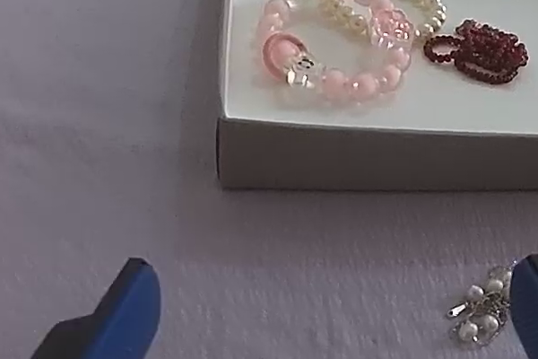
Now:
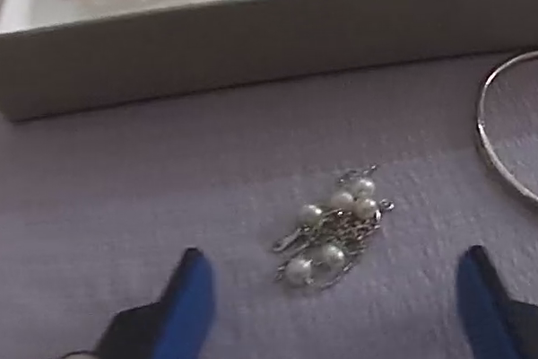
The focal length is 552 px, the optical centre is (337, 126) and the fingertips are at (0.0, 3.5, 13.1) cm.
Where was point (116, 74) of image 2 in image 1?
[331, 169]
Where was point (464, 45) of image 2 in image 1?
out of view
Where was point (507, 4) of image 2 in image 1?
out of view
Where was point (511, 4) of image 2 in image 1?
out of view
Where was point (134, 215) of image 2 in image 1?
[341, 282]
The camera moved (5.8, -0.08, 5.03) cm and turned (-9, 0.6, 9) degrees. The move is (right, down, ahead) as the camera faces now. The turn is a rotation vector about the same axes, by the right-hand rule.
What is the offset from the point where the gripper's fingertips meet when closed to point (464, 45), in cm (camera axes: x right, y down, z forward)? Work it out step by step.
Same point in image 1: out of view, so can't triangulate
Depth ≈ 17.0 cm
Right of the camera = (x - centre x) * depth / focal length = (464 - 337) * 17.0 / 552 = 3.9 cm
Down from the camera = (y - centre y) * depth / focal length = (45 - 126) * 17.0 / 552 = -2.5 cm
Offset = (right, down, depth) - fingertips = (3.9, -2.5, 17.0) - (0.0, 3.5, 13.1) = (3.9, -6.0, 3.9) cm
Between the fingers? no
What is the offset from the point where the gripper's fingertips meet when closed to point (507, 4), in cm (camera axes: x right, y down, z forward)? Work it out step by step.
Same point in image 1: out of view, so can't triangulate
Depth ≈ 15.9 cm
Right of the camera ≈ 5.2 cm
Down from the camera ≈ -3.7 cm
Offset = (right, down, depth) - fingertips = (5.2, -3.7, 15.9) - (0.0, 3.5, 13.1) = (5.2, -7.2, 2.8) cm
Between the fingers? no
